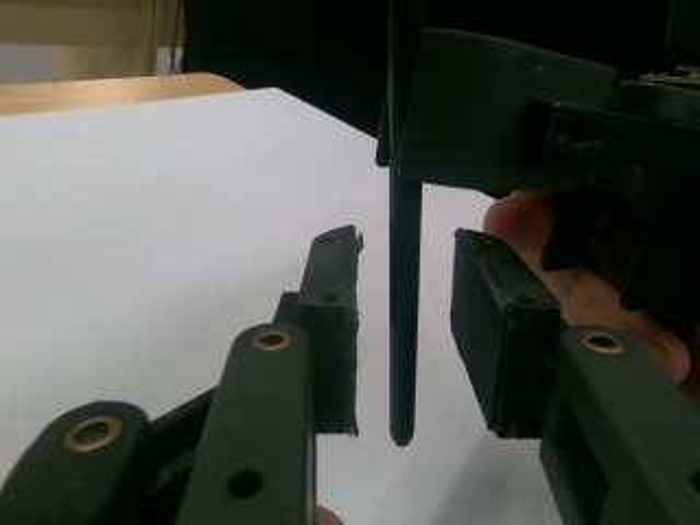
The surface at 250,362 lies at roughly seven centimetres from the camera.
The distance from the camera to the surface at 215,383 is twenty-two centimetres.
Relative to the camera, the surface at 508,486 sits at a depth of twenty-one centimetres.
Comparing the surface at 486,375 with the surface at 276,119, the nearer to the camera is the surface at 486,375.
